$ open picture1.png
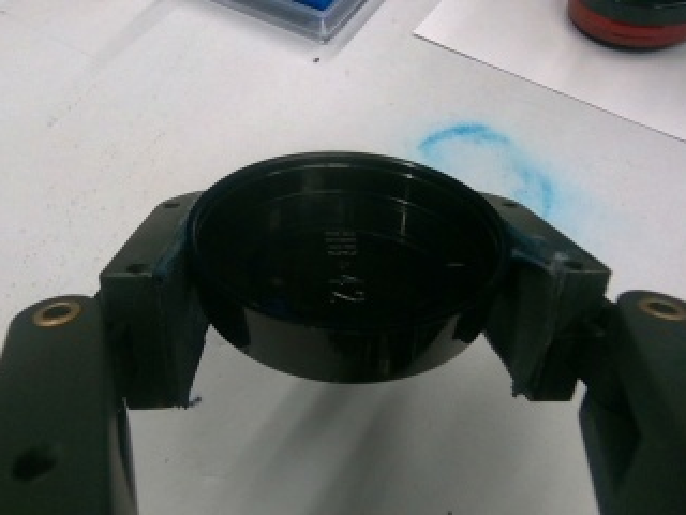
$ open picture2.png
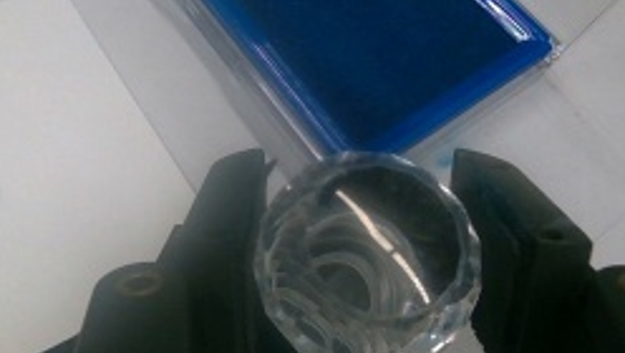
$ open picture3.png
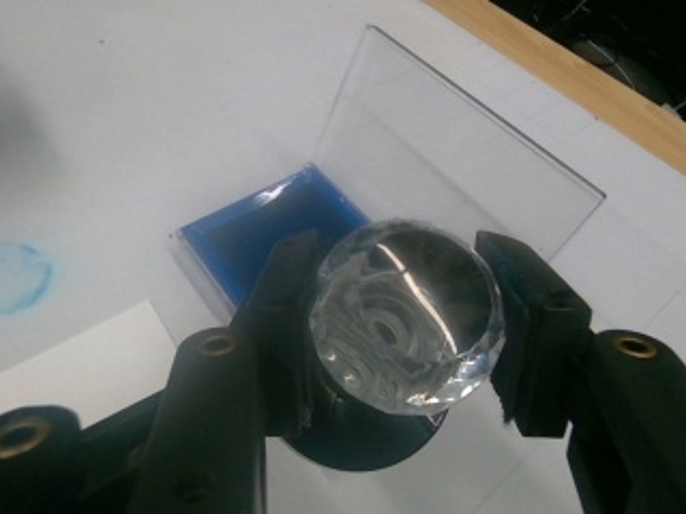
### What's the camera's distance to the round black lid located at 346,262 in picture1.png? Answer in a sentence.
It's about 9.8 cm away.

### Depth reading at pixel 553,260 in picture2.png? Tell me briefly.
Roughly 7.6 cm.

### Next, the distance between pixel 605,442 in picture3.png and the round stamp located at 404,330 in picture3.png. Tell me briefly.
Around 3.6 cm.

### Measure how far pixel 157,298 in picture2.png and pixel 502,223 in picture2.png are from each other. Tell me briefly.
Looks like 5.2 cm.

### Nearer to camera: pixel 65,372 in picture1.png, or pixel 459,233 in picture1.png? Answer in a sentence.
That's pixel 65,372 in picture1.png.

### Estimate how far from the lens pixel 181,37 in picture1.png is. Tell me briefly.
About 19.8 cm from the camera.

